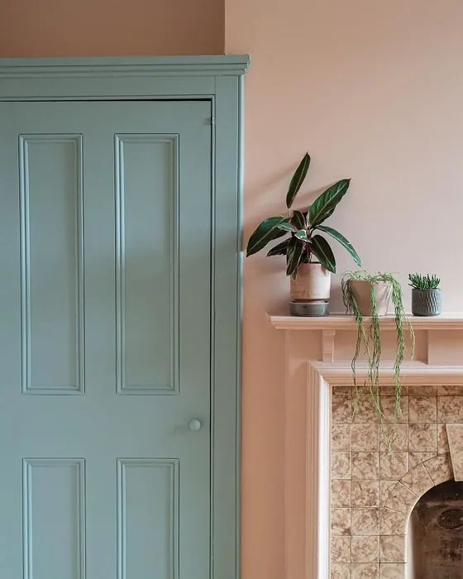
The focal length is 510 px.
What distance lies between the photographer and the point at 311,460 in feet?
5.42

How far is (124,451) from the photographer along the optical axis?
1.73m

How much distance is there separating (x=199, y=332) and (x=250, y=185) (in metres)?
0.52

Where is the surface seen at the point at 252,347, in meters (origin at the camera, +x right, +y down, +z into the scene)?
(0.07, 0.20, 1.73)

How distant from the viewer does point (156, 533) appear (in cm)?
173

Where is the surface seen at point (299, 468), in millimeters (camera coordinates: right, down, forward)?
(228, 599, 1692)

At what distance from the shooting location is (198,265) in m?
1.71

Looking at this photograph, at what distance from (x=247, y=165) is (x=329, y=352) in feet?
2.24

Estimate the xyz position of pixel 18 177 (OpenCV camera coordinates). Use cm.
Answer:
(-73, -38, 172)

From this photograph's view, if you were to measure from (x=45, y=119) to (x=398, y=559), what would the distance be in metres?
1.90

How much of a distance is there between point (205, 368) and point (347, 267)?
590 millimetres

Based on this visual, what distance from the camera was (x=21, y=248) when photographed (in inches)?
68.1

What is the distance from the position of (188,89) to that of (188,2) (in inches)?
21.5

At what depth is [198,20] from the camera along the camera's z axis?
1.97 metres

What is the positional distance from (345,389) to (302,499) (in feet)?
1.29

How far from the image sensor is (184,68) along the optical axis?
1668 mm

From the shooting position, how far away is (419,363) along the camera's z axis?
1.64m

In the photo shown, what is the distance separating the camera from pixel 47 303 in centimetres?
173
